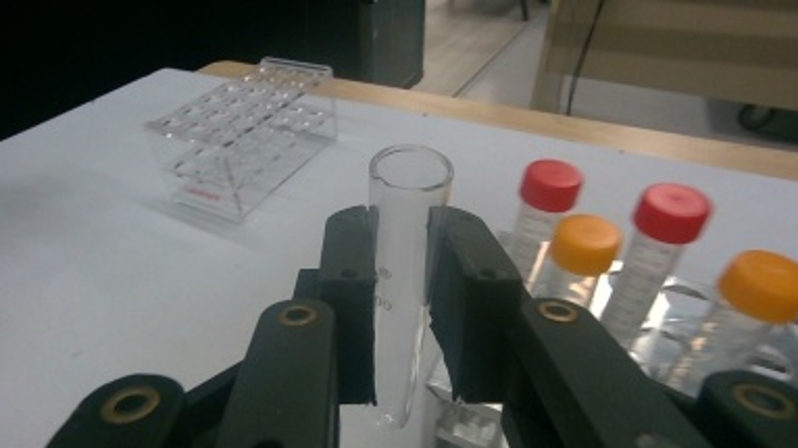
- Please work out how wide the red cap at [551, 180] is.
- About 0.7 inches
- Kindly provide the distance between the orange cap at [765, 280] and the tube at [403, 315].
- About 4.3 inches
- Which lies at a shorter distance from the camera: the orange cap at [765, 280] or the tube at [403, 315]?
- The tube
